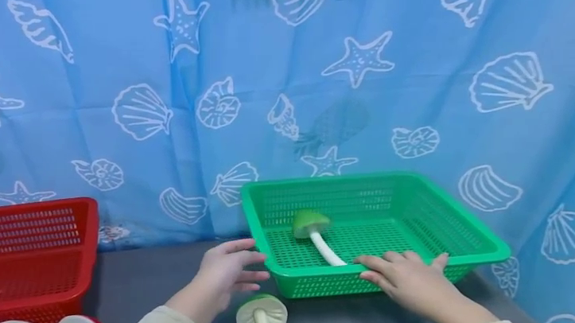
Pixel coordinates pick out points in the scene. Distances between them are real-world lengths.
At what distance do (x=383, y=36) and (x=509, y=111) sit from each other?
24.6 centimetres

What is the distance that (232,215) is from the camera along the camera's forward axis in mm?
733

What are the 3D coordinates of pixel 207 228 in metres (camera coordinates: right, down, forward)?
(-0.149, 0.139, 0.695)

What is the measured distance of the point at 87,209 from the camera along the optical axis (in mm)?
606

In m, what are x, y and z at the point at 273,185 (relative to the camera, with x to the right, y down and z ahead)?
(-0.027, 0.050, 0.733)

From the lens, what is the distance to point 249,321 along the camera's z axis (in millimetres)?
508

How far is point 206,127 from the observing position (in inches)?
24.04

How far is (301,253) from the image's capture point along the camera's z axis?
68.0 cm

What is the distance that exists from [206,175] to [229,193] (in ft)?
0.23

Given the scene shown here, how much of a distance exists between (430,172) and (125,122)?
1.816 ft

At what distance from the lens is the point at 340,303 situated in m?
0.59

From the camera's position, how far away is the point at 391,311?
595mm

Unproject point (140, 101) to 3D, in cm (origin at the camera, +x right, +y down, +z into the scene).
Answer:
(-21.7, -10.2, 54.9)

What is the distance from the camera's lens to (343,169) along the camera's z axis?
0.77m

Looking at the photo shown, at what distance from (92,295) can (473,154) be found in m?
0.70

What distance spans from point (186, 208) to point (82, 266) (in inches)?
8.50

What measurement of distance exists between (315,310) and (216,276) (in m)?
0.26

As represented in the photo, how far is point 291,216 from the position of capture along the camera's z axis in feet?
2.50
